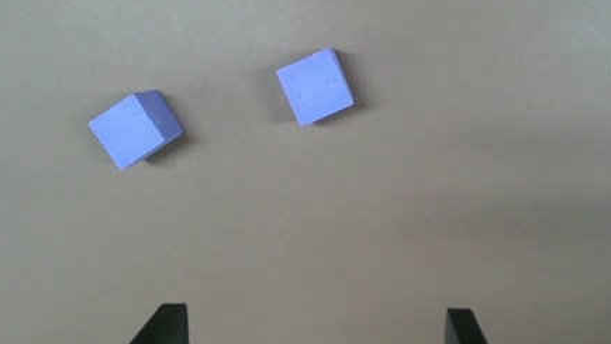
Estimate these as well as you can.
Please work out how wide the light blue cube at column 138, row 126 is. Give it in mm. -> 78 millimeters
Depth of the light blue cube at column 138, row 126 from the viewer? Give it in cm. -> 56.1 centimeters
